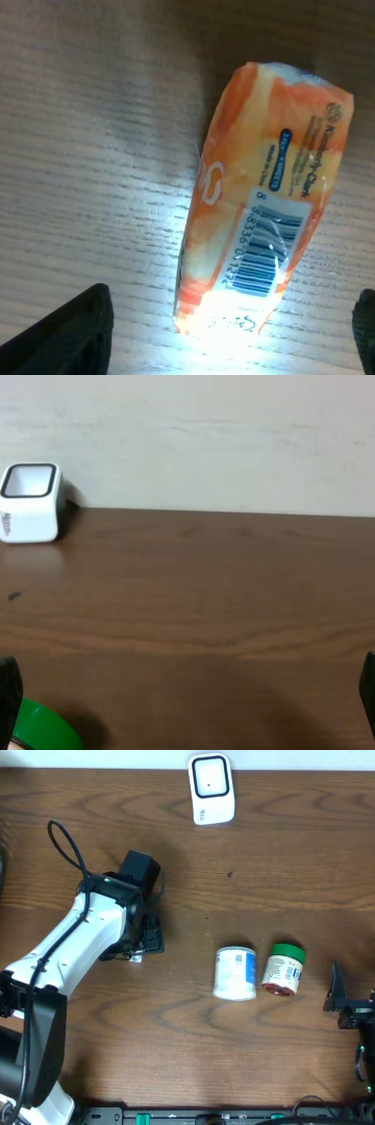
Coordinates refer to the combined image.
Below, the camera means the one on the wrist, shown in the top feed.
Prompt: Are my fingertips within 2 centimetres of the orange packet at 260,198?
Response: no

